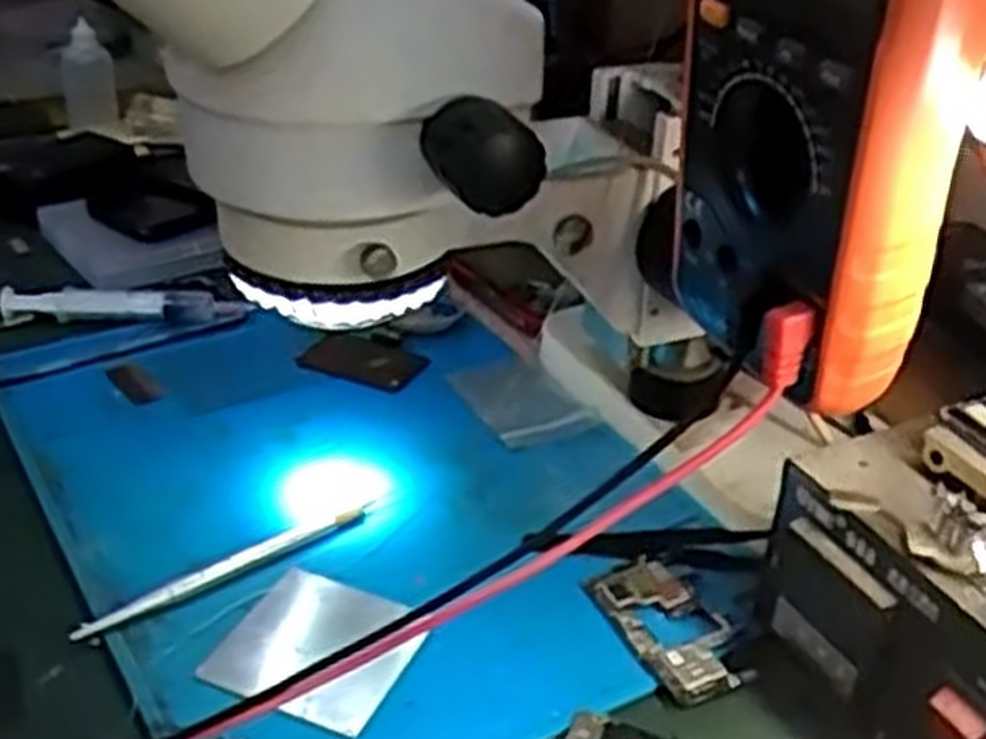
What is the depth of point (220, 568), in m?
0.48
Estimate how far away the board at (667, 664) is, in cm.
46.3
